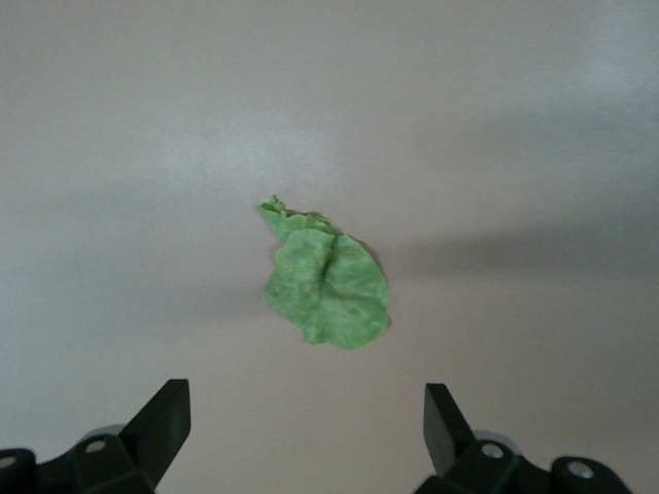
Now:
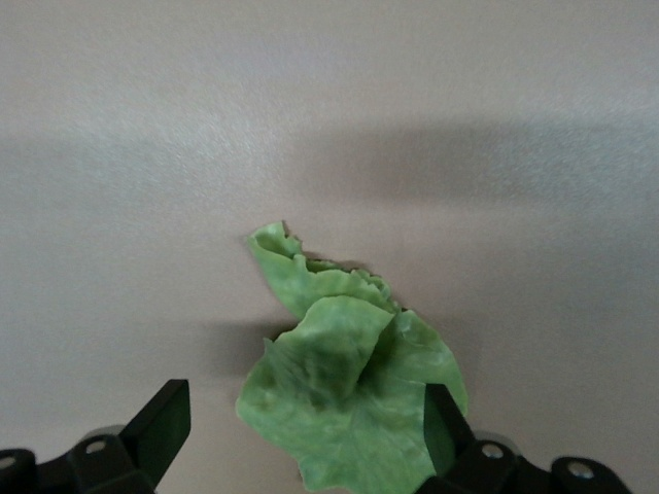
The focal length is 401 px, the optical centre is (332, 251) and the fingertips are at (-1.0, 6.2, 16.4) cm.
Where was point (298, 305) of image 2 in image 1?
[285, 237]
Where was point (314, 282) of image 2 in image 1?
[290, 223]
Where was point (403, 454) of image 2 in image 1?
[349, 312]
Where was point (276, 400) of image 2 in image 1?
[281, 290]
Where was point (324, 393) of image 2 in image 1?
[303, 281]
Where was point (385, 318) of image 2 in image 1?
[329, 238]
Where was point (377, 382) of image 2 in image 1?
[333, 275]
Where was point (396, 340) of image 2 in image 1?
[338, 250]
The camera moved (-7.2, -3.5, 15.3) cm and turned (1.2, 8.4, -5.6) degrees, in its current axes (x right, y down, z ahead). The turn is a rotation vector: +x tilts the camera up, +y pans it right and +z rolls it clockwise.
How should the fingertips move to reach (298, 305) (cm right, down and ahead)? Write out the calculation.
Same point in image 1: (285, 237)
Lens distortion: small
Without the rotation = (285, 237) rotated by (-1.2, -8.4, 5.6) degrees = (225, 238)
Parallax in x = 225 − 298 = -73 px
Pixels from centre = 225 − 332 = -107 px
Depth = (focal length × move right − pixels from centre × move ahead) ÷ parallax = (401 × (-7.2) − (-107) × 15.3) ÷ (-73) = (-2887.2 − (-1637.1)) ÷ (-73) = -1250.1 ÷ (-73) = 17.1 cm
Right of the camera = (x − centre x) × depth ÷ focal length = (298 − 332) × 17.1 ÷ 401 = -1.4 cm
Down from the camera = (y − centre y) × depth ÷ focal length = (305 − 251) × 17.1 ÷ 401 = 2.3 cm
Offset = (right, down, depth) − fingertips = (-1.4, 2.3, 17.1) − (-1.0, 6.2, 16.4) = (-0.4, -3.9, 0.7) cm
Is that point where the fingertips would close? no
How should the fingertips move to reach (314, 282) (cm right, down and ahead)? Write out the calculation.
Same point in image 1: (290, 223)
Lens distortion: small
Without the rotation = (290, 223) rotated by (-1.2, -8.4, 5.6) degrees = (232, 224)
Parallax in x = 232 − 314 = -82 px
Pixels from centre = 232 − 332 = -100 px
Depth = (focal length × move right − pixels from centre × move ahead) ÷ parallax = (401 × (-7.2) − (-100) × 15.3) ÷ (-82) = (-2887.2 − (-1530)) ÷ (-82) = -1357.2 ÷ (-82) = 16.6 cm
Right of the camera = (x − centre x) × depth ÷ focal length = (314 − 332) × 16.6 ÷ 401 = -0.7 cm
Down from the camera = (y − centre y) × depth ÷ focal length = (282 − 251) × 16.6 ÷ 401 = 1.3 cm
Offset = (right, down, depth) − fingertips = (-0.7, 1.3, 16.6) − (-1.0, 6.2, 16.4) = (0.3, -4.9, 0.2) cm
Is that point where the fingertips would close? no
